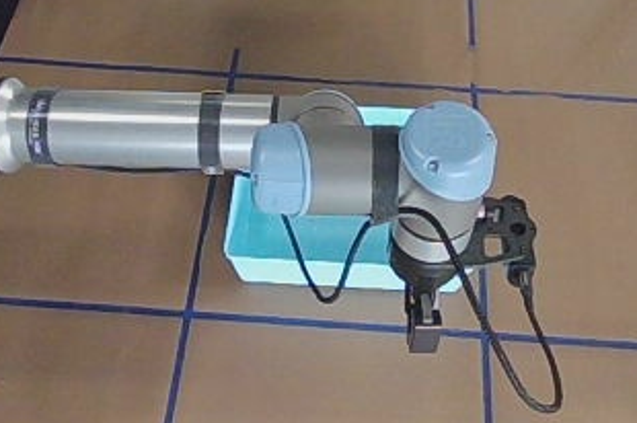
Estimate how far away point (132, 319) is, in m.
1.019
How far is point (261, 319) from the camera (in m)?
1.019
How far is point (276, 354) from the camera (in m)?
0.993
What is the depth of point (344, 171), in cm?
59.3
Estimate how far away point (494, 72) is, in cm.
125.8
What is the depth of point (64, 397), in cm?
96.0
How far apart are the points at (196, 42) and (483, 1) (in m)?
0.510
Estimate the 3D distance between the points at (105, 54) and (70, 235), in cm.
32.9
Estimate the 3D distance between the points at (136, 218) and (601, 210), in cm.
68.0
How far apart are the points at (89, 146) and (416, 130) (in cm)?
32.9
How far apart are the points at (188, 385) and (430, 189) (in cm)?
54.9
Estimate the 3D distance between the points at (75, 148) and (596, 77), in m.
0.869
